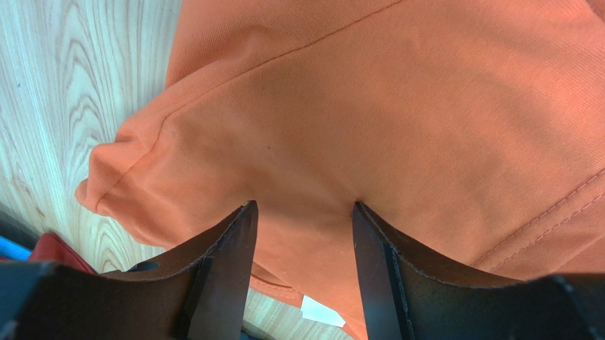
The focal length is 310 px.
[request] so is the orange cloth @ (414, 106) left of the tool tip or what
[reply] No.
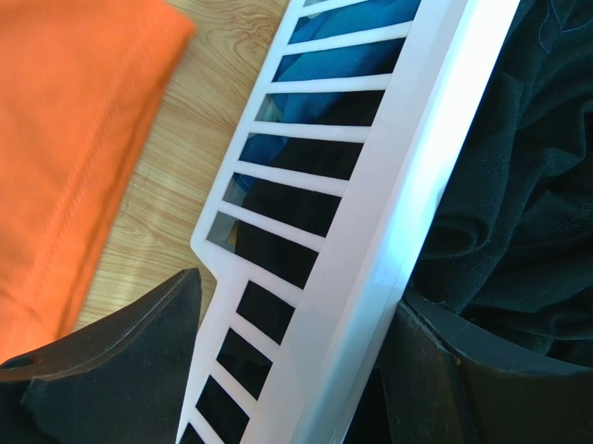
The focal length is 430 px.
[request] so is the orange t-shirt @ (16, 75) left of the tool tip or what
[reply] Yes.
